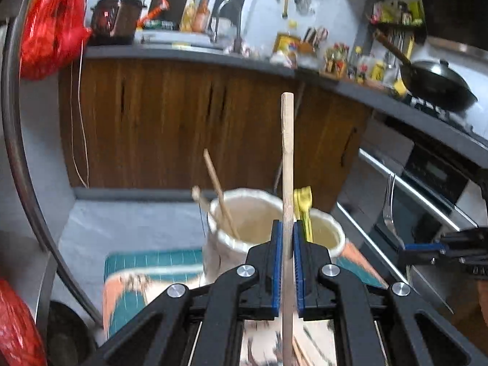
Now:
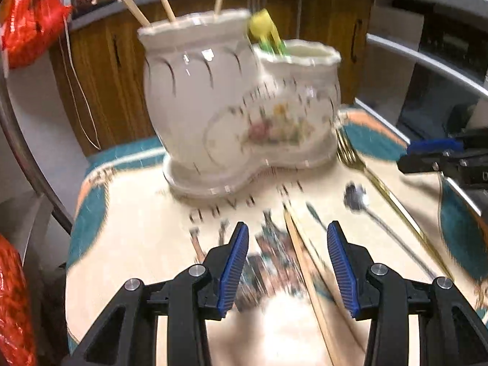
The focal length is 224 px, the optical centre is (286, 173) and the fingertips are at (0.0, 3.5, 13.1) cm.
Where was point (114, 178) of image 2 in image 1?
[149, 287]
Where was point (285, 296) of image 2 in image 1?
out of view
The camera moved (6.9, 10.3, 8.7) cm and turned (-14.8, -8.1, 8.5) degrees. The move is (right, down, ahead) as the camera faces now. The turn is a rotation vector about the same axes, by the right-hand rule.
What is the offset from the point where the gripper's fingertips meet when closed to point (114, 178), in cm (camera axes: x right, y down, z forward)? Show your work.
Same point in image 1: (149, 287)
Lens distortion: too large to triangulate
Depth ≈ 19.8 cm
Right of the camera ≈ -19.4 cm
Down from the camera ≈ 0.6 cm
Offset = (right, down, depth) - fingertips = (-19.4, 0.6, 19.8) - (0.0, 3.5, 13.1) = (-19.4, -2.9, 6.7) cm
Between the fingers? no
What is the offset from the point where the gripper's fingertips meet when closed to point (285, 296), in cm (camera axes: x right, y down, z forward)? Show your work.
Same point in image 1: out of view, so can't triangulate
Depth ≈ 13.8 cm
Right of the camera ≈ -0.1 cm
Down from the camera ≈ 8.4 cm
Offset = (right, down, depth) - fingertips = (-0.1, 8.4, 13.8) - (0.0, 3.5, 13.1) = (-0.1, 4.9, 0.7) cm
Between the fingers? no
